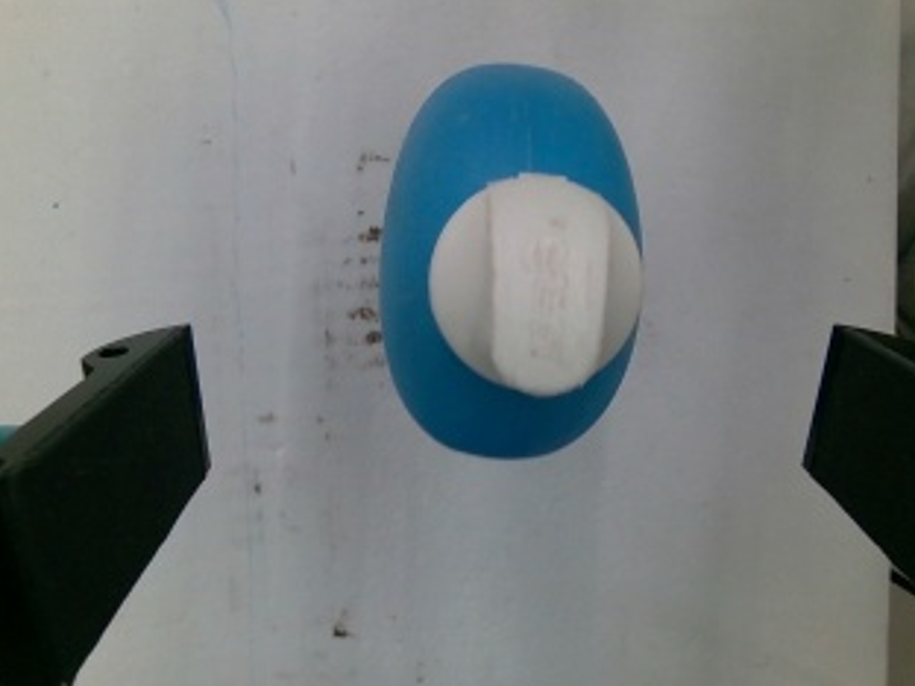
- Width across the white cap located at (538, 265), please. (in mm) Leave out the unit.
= 32
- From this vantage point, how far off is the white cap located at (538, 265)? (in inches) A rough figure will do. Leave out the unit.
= 3
